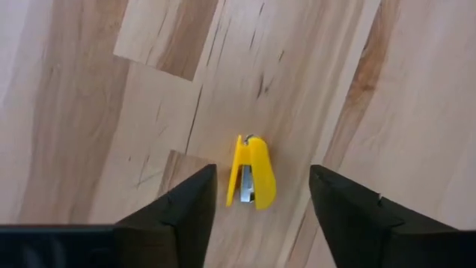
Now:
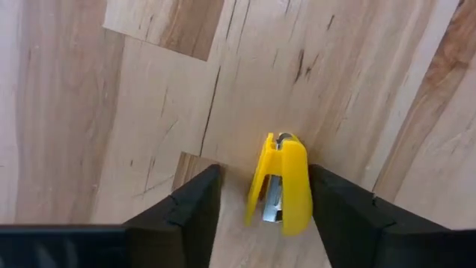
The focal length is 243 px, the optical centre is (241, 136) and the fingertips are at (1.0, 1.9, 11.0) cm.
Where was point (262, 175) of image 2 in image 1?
[237, 166]
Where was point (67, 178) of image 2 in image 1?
[74, 173]
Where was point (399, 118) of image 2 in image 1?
[332, 124]
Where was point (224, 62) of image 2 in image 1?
[205, 82]
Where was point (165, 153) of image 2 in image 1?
[157, 151]
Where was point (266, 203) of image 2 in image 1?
[242, 187]
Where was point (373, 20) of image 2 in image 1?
[310, 56]
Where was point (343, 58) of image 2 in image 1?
[290, 82]
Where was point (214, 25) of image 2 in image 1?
[198, 56]
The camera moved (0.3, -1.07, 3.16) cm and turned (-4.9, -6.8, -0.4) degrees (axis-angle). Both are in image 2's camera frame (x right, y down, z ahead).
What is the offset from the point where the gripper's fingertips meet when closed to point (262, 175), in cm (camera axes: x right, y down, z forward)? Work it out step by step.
In image 1: (237, 166)
Lens distortion: small
Corrected for the turn = (237, 166) rotated by (4.9, 6.8, 0.4) degrees = (266, 145)
Shift in y = 145 - 175 = -30 px
Pixels from centre = 145 - 136 = 9 px
Depth = (focal length · move down - pixels from centre · move ahead) / shift = (243 · (-1.07) - 9 · 3.16) / (-30) = (-260.01 - 28.44) / (-30) = -288.45 / (-30) = 9.6 cm
Right of the camera = (x - centre x) · depth / focal length = (262 - 241) · 9.6 / 243 = 0.8 cm
Down from the camera = (y - centre y) · depth / focal length = (175 - 136) · 9.6 / 243 = 1.5 cm
Offset = (right, down, depth) - fingertips = (0.8, 1.5, 9.6) - (1.0, 1.9, 11.0) = (-0.2, -0.4, -1.4) cm
Between the fingers? yes
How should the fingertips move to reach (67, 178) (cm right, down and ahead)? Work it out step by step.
In image 1: (74, 173)
Lens distortion: small
Corrected for the turn = (74, 173) rotated by (4.9, 6.8, 0.4) degrees = (114, 149)
Shift in x = 114 - 67 = 47 px
Pixels from centre = 114 - 241 = -127 px
Depth = (focal length · move right - pixels from centre · move ahead) / shift = (243 · 0.3 - (-127) · 3.16) / 47 = (72.9 - (-401.32)) / 47 = 474.22 / 47 = 10.1 cm
Right of the camera = (x - centre x) · depth / focal length = (67 - 241) · 10.1 / 243 = -7.2 cm
Down from the camera = (y - centre y) · depth / focal length = (178 - 136) · 10.1 / 243 = 1.7 cm
Offset = (right, down, depth) - fingertips = (-7.2, 1.7, 10.1) - (1.0, 1.9, 11.0) = (-8.2, -0.2, -0.9) cm
Between the fingers? no
